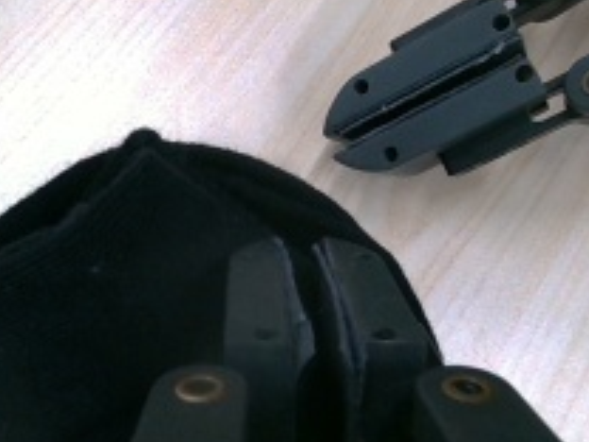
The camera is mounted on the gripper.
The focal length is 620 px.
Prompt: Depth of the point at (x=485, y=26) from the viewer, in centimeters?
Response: 11.7 centimeters.

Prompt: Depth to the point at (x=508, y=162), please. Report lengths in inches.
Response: 6.2 inches.

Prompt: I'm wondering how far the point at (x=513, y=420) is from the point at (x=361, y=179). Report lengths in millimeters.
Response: 85 millimeters.

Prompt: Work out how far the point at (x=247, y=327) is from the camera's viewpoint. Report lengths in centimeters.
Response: 7.9 centimeters.

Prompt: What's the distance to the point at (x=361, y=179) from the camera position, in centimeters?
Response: 14.5 centimeters.

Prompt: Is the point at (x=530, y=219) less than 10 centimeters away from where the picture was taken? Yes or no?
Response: No.

